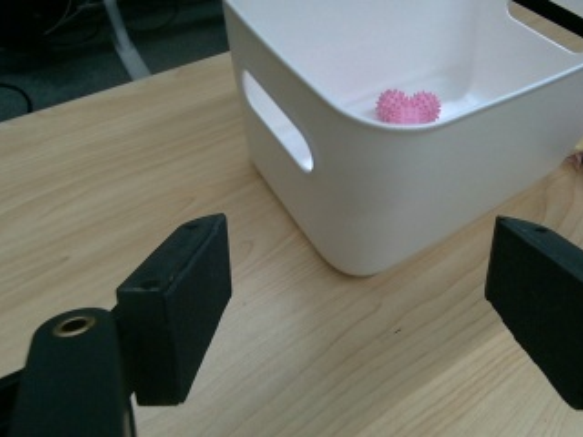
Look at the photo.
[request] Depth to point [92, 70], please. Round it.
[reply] 61 inches or so.
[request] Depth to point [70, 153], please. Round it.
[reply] 14 inches or so.
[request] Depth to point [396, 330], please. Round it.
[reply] 10 inches or so.
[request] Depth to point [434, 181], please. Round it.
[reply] 8 inches or so.
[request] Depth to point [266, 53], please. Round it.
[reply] 8 inches or so.
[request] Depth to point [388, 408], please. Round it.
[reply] 9 inches or so.
